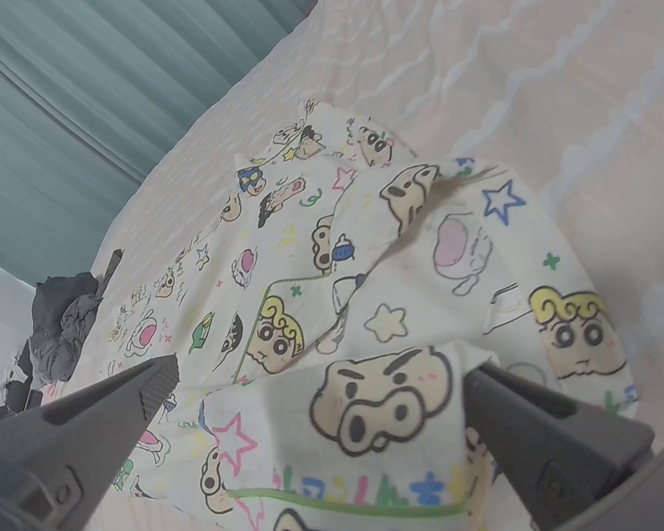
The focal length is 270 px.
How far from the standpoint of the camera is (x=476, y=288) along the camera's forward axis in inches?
5.33

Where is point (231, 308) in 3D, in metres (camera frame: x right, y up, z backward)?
(-0.090, -0.040, -0.241)

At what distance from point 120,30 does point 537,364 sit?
5.905 feet

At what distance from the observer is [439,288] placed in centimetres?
14.7

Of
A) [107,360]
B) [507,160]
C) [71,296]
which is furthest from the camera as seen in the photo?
[71,296]

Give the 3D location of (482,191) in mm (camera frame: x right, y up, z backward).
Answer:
(88, 39, -145)

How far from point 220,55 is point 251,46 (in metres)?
0.177

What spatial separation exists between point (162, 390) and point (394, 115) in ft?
0.873

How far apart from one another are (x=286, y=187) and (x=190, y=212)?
11.35 inches

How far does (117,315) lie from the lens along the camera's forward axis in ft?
1.396

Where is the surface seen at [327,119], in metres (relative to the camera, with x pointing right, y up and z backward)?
(-0.002, 0.151, -0.262)

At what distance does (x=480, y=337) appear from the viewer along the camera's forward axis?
12.2 cm

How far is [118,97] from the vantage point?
1.048 m

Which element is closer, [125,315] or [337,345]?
[337,345]

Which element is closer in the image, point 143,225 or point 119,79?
point 143,225

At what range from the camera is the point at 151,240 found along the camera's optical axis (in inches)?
21.46

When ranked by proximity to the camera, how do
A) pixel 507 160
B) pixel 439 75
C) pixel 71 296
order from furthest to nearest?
pixel 71 296, pixel 439 75, pixel 507 160

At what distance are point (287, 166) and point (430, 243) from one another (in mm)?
186

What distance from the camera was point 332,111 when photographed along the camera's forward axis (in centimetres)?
26.2

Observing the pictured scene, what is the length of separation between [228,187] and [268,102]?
254 millimetres

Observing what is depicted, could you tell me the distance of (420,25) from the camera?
25.2cm

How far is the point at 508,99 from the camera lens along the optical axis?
15.8 centimetres

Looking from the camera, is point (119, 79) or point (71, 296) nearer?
point (71, 296)
